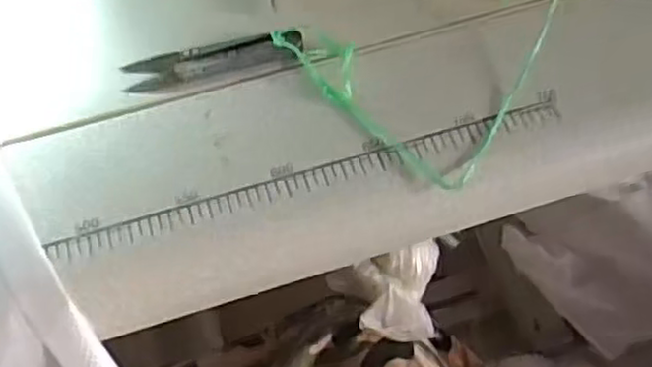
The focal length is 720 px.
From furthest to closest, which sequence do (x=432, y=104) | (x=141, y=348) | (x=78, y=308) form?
(x=141, y=348)
(x=432, y=104)
(x=78, y=308)

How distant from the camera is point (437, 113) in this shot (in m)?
0.378

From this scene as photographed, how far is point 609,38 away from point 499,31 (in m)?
0.060

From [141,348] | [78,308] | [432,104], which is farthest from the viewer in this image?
[141,348]

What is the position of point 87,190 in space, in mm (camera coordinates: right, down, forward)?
(-119, 3, 361)

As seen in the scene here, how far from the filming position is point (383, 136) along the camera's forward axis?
372mm

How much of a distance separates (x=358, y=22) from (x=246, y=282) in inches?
6.31

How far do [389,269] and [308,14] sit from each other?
0.206m

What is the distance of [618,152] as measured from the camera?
0.373m

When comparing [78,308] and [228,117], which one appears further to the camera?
[228,117]

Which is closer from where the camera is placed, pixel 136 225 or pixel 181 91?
pixel 136 225

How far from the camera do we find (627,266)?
0.790 metres

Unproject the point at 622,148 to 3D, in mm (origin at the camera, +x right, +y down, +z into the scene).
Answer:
(154, -18, 373)

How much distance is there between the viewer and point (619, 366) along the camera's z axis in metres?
0.847

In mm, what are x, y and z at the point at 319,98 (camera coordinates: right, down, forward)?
(-3, -45, 385)

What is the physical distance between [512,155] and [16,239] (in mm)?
247

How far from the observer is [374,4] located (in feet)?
1.366

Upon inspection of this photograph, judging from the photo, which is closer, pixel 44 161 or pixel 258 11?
pixel 44 161

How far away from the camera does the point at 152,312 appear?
35.4 centimetres

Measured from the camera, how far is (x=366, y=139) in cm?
37.2

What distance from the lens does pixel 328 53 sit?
39.6 cm

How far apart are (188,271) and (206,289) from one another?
1.3 cm

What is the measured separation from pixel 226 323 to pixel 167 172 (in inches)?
21.96
